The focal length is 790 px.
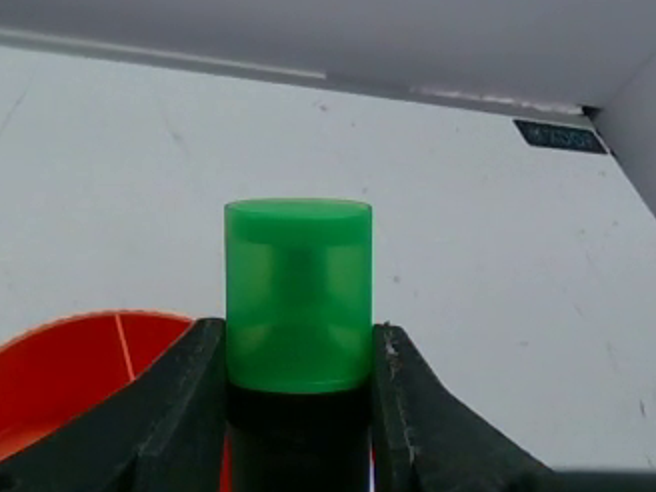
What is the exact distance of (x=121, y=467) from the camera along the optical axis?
0.260 feet

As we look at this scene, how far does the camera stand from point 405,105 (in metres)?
0.64

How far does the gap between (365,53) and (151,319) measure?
0.42m

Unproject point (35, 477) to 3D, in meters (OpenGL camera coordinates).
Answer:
(-0.029, -0.023, -0.076)

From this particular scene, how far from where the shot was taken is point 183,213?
45.9 cm

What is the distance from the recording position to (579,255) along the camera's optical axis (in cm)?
61.5

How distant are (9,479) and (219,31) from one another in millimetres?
541

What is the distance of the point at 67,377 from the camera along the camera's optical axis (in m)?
0.30

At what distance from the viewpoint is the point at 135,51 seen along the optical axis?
0.56 meters

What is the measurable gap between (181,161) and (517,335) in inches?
9.68

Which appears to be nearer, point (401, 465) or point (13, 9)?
point (401, 465)

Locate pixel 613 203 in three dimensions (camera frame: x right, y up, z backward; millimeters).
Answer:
(251, 38, -691)

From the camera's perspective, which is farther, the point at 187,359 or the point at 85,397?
the point at 85,397

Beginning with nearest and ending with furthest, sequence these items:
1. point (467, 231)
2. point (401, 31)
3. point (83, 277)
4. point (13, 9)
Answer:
point (83, 277) → point (13, 9) → point (467, 231) → point (401, 31)

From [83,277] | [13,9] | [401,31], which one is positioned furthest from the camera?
[401,31]

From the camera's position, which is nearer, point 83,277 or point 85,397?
point 85,397

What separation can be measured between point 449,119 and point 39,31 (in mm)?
325

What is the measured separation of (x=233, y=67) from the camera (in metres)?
0.60

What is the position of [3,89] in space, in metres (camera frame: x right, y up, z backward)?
(-0.190, 0.092, -0.458)

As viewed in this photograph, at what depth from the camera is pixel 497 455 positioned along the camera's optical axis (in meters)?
0.08

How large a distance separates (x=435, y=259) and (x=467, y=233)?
0.158 ft

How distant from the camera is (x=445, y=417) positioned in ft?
0.32

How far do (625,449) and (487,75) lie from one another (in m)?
0.37
